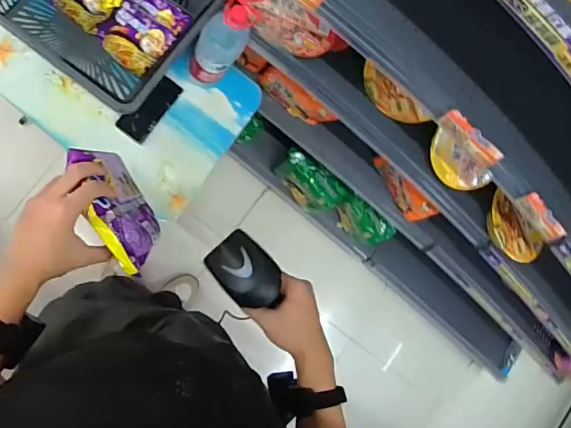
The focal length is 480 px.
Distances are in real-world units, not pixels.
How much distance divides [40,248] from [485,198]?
0.90m

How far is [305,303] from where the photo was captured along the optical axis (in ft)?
1.98

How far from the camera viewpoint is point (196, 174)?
3.311ft

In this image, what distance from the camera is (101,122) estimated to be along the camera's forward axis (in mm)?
942

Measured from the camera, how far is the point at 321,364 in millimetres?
574

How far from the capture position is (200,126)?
40.66 inches

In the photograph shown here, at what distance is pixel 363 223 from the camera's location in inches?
55.01

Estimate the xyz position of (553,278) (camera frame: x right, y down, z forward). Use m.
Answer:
(0.673, 0.180, 1.046)

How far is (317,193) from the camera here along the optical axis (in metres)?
1.37

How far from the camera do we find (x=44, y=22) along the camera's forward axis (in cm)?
91.7

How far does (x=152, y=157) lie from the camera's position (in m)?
0.99

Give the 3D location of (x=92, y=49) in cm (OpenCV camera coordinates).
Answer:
(-41.8, -36.4, 95.3)

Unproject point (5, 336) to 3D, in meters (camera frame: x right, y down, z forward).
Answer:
(-0.273, 0.137, 0.421)
